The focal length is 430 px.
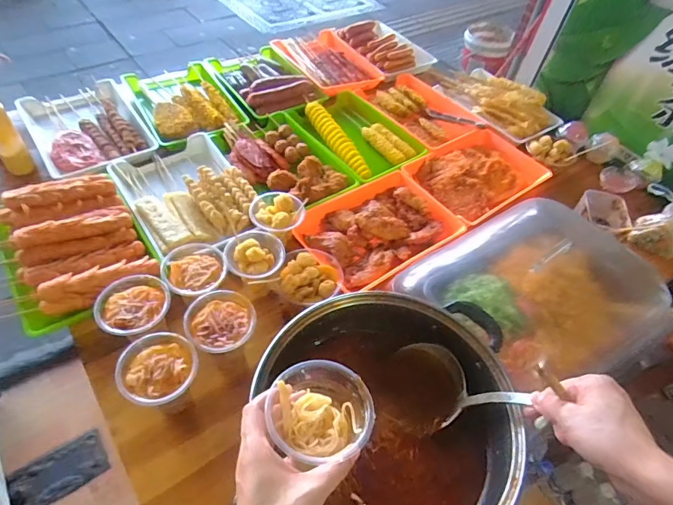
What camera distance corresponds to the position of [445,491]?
0.506 metres

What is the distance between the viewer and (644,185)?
1.060m

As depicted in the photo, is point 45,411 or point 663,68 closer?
point 663,68

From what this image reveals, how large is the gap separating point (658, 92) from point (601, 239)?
56.9 cm

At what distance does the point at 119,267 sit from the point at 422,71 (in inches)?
43.82

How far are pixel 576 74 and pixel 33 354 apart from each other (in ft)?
6.726

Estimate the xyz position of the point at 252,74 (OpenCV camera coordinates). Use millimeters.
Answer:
(-229, -488, 1167)

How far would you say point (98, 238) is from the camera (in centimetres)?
71.4

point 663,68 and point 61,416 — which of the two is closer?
point 663,68

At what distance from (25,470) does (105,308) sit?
1.028 meters

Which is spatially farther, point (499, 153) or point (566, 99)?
point (566, 99)

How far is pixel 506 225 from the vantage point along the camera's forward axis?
779mm

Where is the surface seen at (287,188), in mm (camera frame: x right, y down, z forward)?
(-103, -134, 901)

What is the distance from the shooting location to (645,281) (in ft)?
2.338

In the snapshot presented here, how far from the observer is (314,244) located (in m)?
0.848

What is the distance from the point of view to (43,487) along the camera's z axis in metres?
1.234

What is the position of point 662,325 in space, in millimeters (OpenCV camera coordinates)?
(545, 123, 713)

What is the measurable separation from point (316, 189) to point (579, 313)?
1.728 feet

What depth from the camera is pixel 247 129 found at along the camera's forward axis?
3.323ft

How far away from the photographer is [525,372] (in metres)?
0.641

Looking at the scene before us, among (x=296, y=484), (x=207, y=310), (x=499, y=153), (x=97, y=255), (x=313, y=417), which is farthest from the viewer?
(x=499, y=153)

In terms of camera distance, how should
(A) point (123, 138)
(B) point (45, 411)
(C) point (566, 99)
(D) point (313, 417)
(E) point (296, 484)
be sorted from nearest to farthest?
(E) point (296, 484) → (D) point (313, 417) → (A) point (123, 138) → (C) point (566, 99) → (B) point (45, 411)

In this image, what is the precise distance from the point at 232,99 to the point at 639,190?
3.423ft
